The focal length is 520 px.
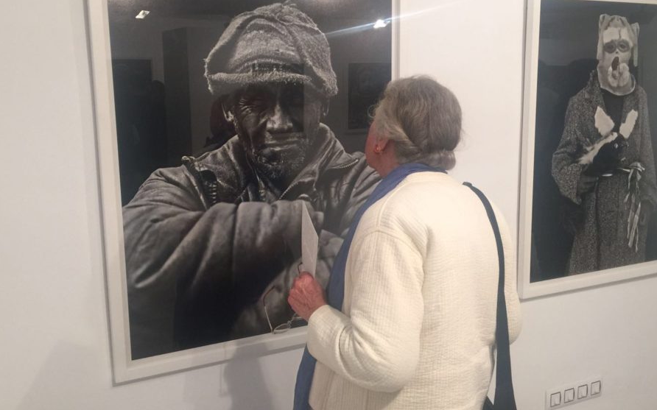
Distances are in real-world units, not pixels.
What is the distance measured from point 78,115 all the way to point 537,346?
1639mm

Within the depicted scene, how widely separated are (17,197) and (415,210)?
32.8 inches

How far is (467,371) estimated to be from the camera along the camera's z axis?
1.06 meters

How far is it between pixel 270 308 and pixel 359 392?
43cm

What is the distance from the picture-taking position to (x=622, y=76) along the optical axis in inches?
70.2

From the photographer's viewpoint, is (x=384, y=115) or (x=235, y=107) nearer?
(x=384, y=115)

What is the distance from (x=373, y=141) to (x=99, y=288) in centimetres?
72

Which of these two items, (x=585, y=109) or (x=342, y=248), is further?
(x=585, y=109)

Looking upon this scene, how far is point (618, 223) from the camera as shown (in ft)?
6.19

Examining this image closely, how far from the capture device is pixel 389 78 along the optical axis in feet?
4.73

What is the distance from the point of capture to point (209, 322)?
4.36ft

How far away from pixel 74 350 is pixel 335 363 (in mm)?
649

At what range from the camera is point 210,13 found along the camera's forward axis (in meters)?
1.20

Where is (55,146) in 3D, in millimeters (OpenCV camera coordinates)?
(-590, -127, 1114)

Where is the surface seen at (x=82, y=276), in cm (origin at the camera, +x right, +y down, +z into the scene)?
(-56, 16, 118)

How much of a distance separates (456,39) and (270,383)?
1.11 meters

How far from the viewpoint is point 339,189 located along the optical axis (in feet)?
4.72

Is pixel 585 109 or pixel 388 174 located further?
pixel 585 109

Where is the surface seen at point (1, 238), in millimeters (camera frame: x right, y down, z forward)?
(-696, 72, 1096)

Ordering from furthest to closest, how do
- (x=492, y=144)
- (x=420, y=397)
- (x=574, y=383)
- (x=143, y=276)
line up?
(x=574, y=383)
(x=492, y=144)
(x=143, y=276)
(x=420, y=397)

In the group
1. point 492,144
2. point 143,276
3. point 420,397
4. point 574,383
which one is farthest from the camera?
point 574,383

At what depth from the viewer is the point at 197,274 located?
4.23 feet

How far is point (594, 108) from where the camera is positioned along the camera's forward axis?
5.72 feet
